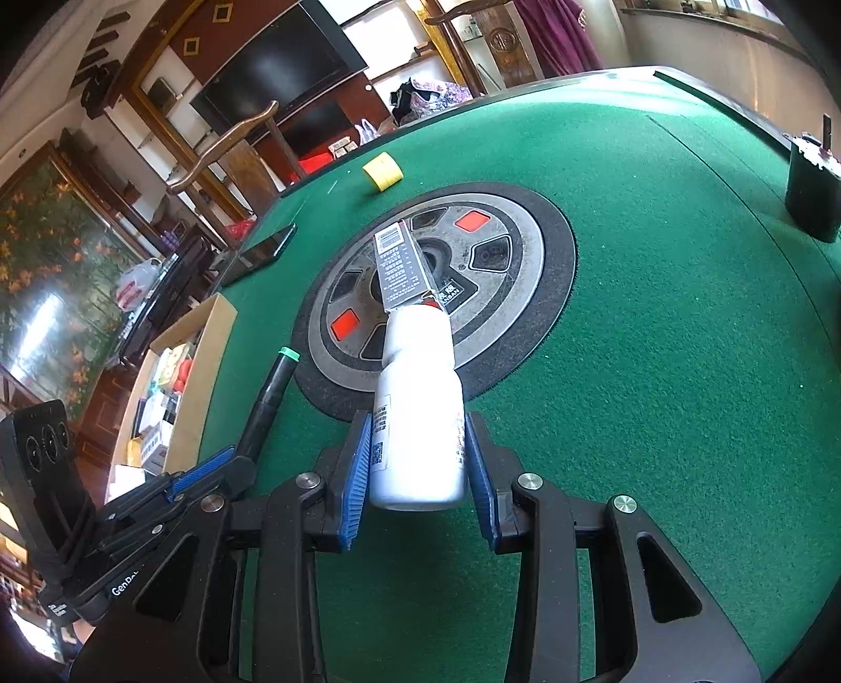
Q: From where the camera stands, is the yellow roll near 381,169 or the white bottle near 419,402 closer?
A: white bottle
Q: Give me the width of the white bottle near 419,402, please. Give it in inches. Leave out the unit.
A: 1.2
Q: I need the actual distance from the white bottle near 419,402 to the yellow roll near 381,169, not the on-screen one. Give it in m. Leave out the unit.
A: 0.328
